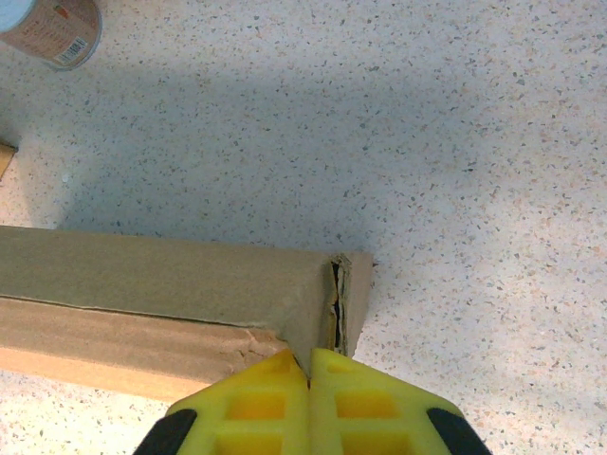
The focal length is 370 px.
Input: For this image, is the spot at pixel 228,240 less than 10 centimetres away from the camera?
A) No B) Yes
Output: A
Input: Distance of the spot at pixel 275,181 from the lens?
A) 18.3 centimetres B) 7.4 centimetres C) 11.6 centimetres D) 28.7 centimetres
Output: D
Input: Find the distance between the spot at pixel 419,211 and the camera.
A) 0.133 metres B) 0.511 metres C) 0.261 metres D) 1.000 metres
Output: C
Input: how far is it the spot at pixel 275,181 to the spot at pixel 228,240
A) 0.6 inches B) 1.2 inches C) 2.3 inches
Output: C
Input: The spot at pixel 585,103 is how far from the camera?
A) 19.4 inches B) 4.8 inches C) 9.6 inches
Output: C
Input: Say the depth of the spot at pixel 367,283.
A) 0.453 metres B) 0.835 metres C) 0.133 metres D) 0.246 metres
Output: D
